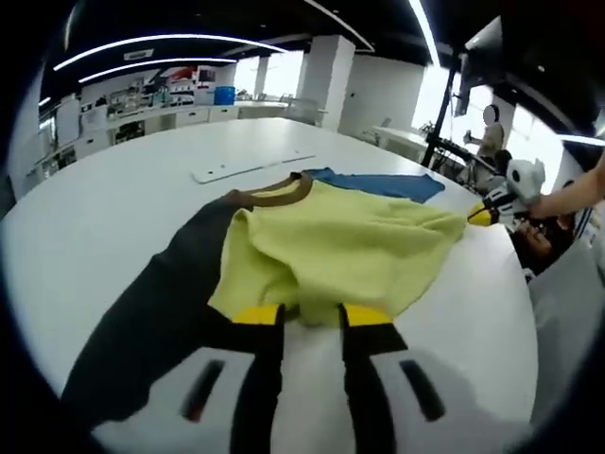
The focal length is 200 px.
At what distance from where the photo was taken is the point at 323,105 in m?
3.696

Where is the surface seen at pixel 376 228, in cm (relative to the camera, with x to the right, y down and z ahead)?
(6.7, 0.7, 19.5)

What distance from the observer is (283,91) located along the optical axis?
470.9 centimetres

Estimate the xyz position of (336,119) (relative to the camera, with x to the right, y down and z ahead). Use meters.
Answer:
(0.596, -2.356, 4.145)

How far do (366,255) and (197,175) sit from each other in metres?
0.295

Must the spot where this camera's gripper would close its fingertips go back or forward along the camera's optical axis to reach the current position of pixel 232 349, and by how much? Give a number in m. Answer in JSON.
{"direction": "back", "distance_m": 0.058}

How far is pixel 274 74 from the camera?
183.86 inches

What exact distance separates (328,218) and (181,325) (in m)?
0.155

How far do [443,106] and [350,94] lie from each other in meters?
4.534

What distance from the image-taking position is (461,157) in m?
0.694

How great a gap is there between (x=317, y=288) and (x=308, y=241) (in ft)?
0.158

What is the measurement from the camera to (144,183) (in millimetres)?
255

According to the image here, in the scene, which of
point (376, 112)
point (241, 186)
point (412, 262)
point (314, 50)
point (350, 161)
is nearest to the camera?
point (412, 262)

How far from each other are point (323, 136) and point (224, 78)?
22.721ft

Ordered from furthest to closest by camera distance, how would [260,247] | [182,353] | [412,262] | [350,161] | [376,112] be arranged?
[376,112]
[350,161]
[412,262]
[260,247]
[182,353]

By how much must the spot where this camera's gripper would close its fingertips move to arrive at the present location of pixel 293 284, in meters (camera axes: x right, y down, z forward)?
(-0.010, -0.003, 0.023)

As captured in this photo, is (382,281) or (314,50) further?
(314,50)

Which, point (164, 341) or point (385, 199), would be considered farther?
point (385, 199)

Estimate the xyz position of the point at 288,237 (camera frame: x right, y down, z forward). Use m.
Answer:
(-0.018, 0.013, 0.168)

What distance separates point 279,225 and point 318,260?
1.82 inches

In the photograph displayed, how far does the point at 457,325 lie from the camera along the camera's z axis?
13.8 cm

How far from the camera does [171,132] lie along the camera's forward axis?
0.565 metres

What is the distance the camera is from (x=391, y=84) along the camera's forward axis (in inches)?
141.79

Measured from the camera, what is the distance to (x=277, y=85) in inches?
185.92

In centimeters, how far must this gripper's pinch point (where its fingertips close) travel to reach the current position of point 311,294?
0.8

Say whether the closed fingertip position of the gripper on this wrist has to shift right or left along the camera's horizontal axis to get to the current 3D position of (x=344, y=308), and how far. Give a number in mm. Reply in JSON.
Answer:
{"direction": "right", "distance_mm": 24}

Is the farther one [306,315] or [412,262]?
[412,262]
